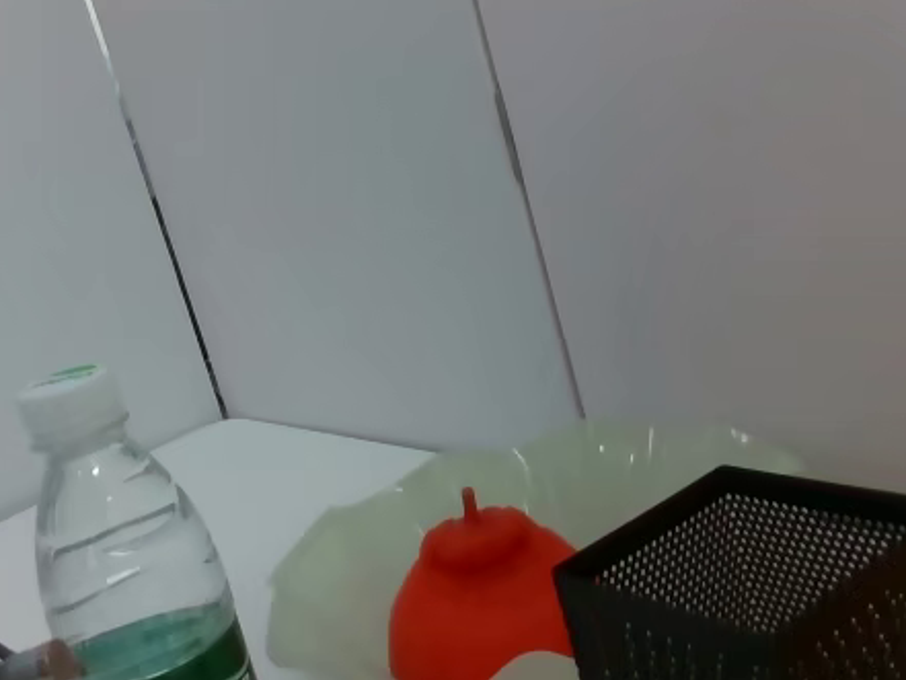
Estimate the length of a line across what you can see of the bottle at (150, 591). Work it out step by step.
Actual span ≈ 6.0 cm
Edge pixels: (48, 624), (224, 569)
Apparent span = sqrt((224 - 48)^2 + (624 - 569)^2) = 184 px
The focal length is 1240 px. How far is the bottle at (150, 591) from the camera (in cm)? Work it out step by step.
Depth = focal length * actual span / apparent span = 1240 * 6.0 / 184 = 40.4 cm
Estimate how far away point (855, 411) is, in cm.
52.0
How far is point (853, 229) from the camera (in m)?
0.49
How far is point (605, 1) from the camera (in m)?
0.54
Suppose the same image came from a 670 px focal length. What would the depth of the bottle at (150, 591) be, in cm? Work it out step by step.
Depth = focal length * actual span / apparent span = 670 * 6.0 / 184 = 21.8 cm
